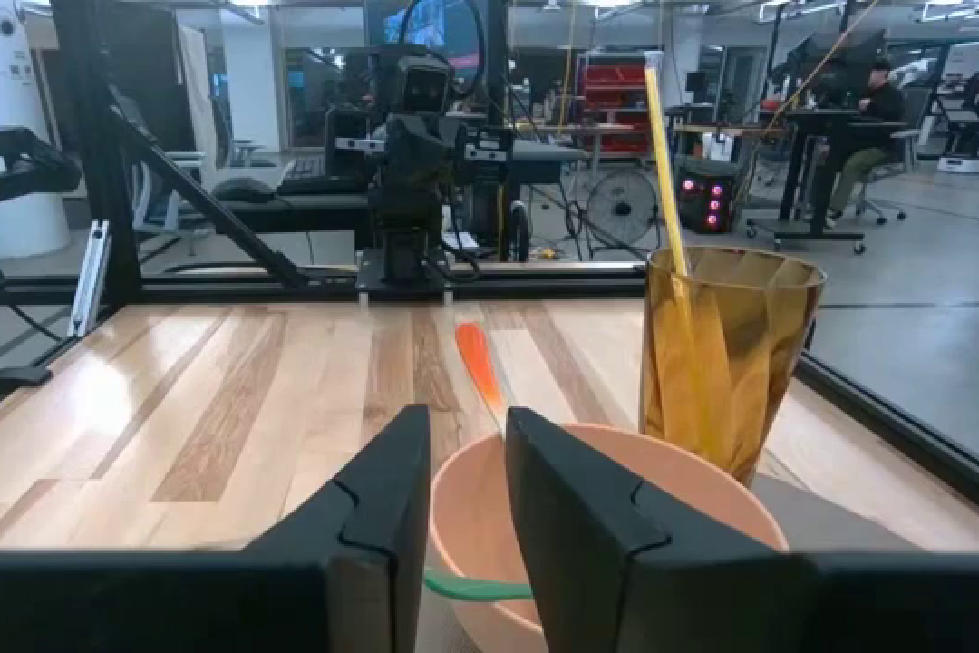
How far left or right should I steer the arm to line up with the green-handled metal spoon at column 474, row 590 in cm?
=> right 1.2 centimetres
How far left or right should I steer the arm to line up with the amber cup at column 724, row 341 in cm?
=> right 14.7 centimetres
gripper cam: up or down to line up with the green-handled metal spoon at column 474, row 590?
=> down
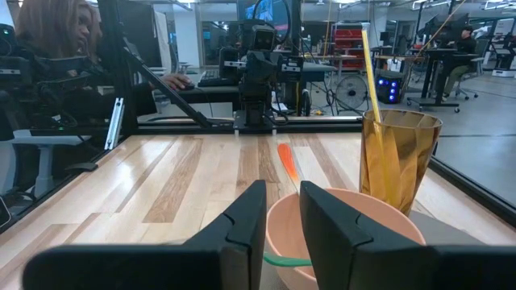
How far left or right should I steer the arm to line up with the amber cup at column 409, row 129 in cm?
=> right 15.3 centimetres
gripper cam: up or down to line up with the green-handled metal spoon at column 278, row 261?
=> down
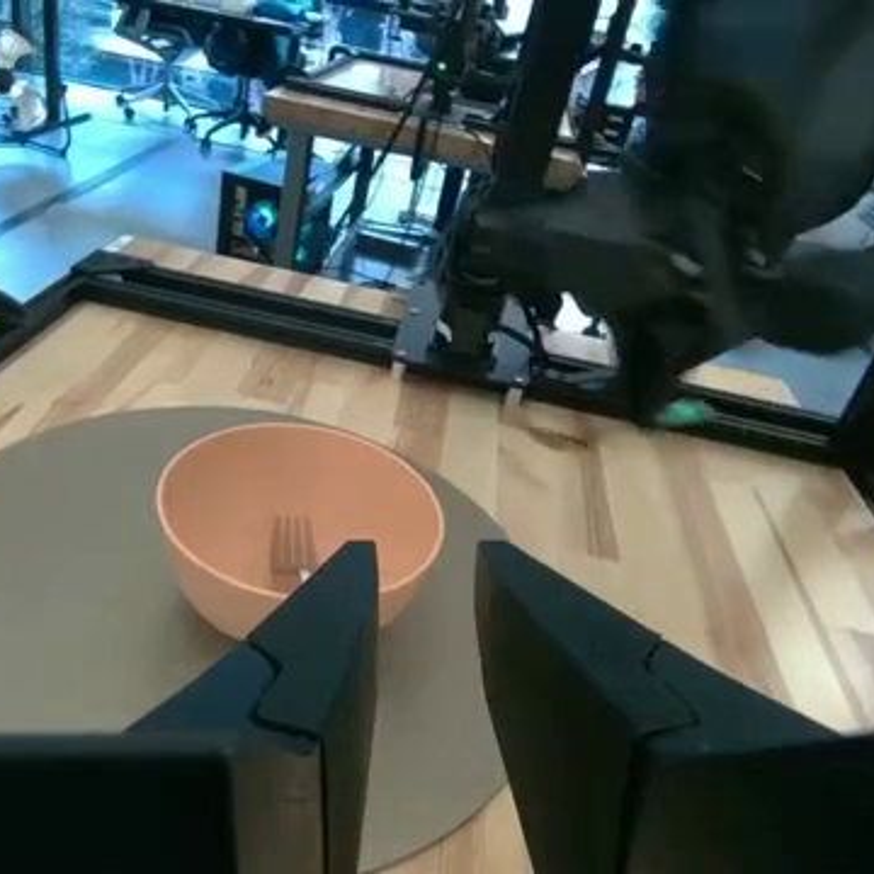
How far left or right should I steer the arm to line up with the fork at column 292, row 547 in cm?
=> left 5.1 centimetres
